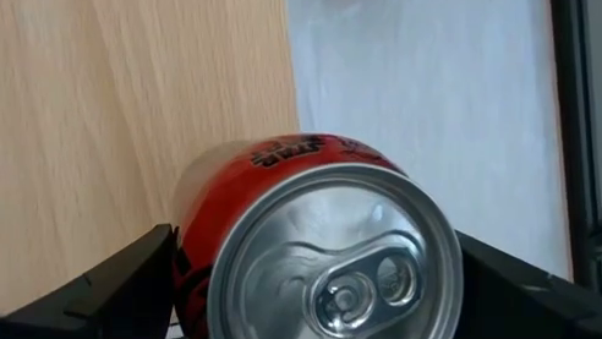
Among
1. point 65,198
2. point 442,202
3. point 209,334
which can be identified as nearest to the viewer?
point 209,334

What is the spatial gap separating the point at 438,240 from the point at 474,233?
34.9 centimetres

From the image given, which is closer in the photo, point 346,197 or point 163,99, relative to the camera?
point 346,197

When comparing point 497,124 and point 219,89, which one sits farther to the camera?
point 497,124

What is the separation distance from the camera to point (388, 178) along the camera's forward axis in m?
0.085

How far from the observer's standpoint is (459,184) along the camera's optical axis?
0.398m

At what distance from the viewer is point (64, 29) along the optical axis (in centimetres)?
18.1

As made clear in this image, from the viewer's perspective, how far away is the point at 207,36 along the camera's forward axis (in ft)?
0.640

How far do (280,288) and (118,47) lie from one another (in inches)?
6.22

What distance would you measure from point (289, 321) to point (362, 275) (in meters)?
0.018

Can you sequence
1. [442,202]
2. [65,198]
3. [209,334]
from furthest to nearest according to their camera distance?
[442,202]
[65,198]
[209,334]

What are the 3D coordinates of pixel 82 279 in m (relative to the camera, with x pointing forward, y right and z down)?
(0.072, -0.041, 0.021)

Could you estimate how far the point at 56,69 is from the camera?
0.181 metres

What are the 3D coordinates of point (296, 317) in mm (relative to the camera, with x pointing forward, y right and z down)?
(81, -1, 30)

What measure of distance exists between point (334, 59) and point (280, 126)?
18.0 centimetres

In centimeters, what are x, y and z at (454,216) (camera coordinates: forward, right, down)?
(39.8, 14.7, 4.5)

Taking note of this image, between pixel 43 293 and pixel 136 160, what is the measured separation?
0.249ft

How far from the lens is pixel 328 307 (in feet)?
0.269

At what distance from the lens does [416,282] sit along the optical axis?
8.6 centimetres

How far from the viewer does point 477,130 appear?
1.314 feet

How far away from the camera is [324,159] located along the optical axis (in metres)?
0.084

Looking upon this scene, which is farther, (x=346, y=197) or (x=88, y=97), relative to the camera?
(x=88, y=97)
